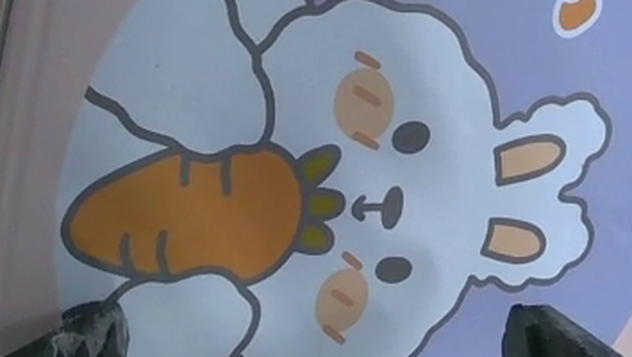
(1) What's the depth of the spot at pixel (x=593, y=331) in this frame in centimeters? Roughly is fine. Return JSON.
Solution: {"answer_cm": 21}
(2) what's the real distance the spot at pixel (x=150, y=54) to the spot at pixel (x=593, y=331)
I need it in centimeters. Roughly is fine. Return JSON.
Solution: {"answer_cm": 15}
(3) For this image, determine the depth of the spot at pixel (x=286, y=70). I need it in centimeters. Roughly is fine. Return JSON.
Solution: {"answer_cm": 15}
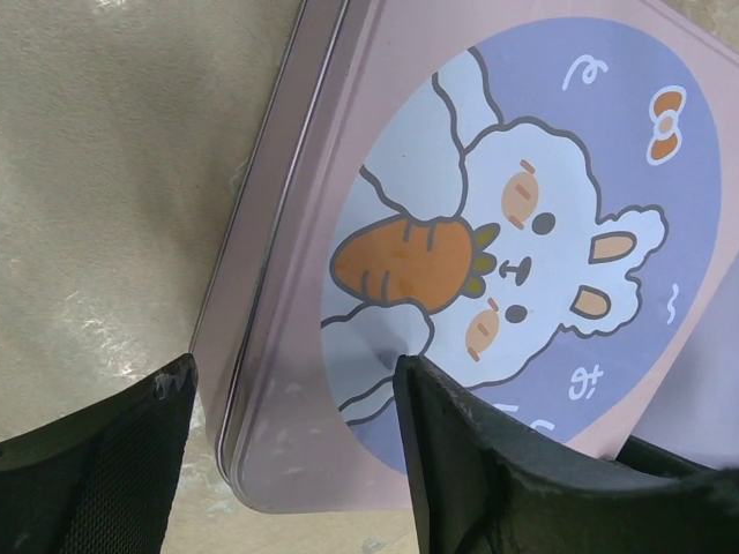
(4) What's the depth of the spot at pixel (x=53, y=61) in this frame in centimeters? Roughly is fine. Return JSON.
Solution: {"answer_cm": 14}
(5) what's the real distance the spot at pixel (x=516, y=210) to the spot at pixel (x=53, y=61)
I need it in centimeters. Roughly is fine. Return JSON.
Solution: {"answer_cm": 15}
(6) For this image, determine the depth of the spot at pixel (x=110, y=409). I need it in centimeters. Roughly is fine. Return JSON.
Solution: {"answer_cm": 9}
